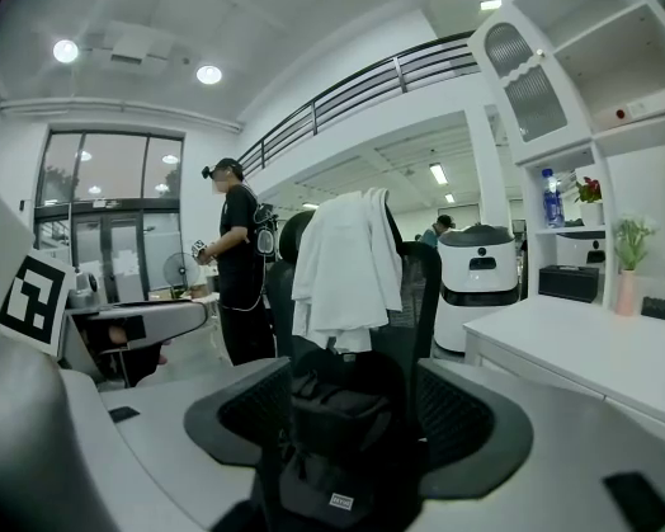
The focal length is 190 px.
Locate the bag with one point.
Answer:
(335,443)

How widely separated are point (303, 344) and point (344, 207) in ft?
1.327

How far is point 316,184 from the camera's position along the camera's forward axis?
409.3 centimetres

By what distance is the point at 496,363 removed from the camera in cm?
34.7

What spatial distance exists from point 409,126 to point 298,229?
2.248 metres

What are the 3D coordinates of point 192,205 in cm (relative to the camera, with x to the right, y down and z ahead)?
(-315.3, -133.9, 374.3)

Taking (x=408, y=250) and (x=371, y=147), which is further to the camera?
(x=371, y=147)

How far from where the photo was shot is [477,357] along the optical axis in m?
0.417

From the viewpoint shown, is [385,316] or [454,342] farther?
[454,342]

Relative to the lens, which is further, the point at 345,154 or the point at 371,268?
the point at 345,154

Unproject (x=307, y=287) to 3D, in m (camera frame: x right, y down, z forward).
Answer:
(-0.059, 0.051, 0.450)

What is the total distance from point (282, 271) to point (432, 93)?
8.426ft

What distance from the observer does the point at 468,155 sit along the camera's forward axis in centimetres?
268.8

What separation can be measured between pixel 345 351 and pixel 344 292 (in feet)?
0.545

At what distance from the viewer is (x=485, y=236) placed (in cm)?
97.4

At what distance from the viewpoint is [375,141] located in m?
2.241

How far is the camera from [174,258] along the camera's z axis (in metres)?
3.403

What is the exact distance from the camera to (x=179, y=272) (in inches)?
135.95
